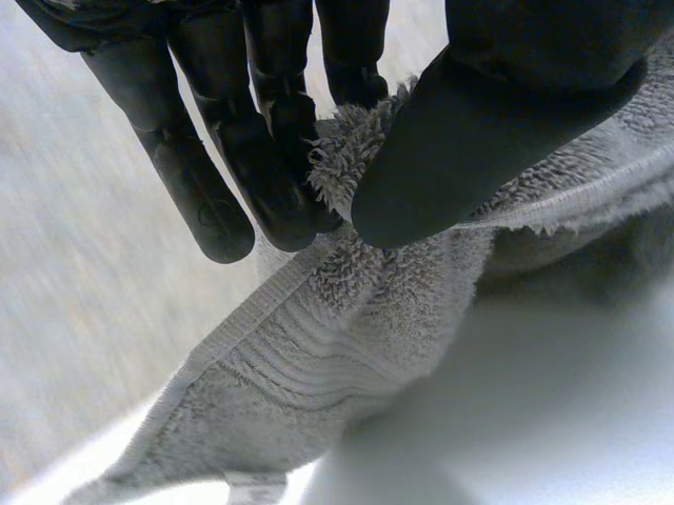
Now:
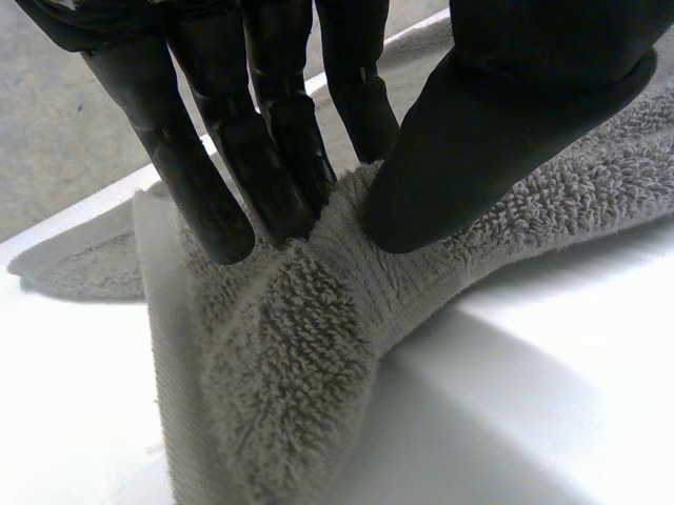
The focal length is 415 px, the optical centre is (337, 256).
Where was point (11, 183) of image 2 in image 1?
[108, 382]
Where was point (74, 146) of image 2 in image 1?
[162, 343]
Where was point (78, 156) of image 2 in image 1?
[165, 351]
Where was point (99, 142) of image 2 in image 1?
[183, 336]
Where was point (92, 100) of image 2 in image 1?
[178, 301]
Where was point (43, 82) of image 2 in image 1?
[141, 292]
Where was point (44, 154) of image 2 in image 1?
[137, 353]
